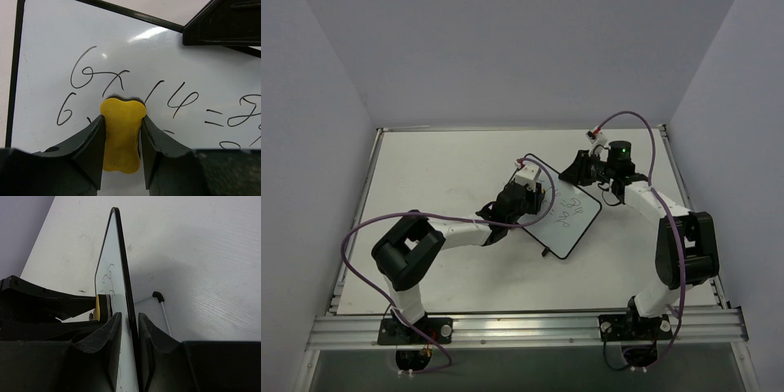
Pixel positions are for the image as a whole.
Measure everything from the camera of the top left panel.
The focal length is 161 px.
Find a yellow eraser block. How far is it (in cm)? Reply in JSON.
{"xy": [122, 139], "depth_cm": 13.5}
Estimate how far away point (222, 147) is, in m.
0.161
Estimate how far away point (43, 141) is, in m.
0.161
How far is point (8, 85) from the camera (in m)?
0.244
